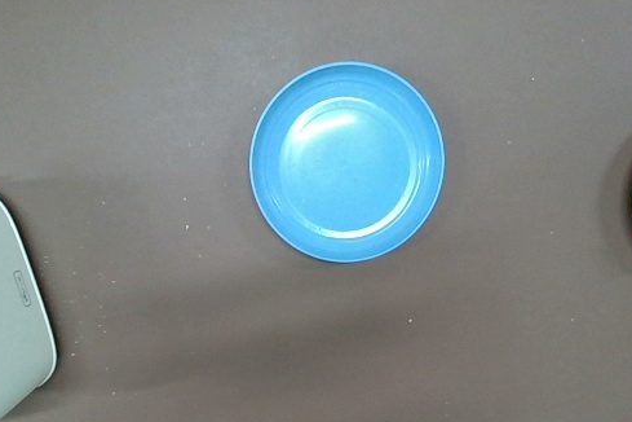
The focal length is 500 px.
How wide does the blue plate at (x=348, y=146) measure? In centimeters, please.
I'd say 19.7 centimetres.
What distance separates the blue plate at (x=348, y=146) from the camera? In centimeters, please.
Looks like 51.6 centimetres.
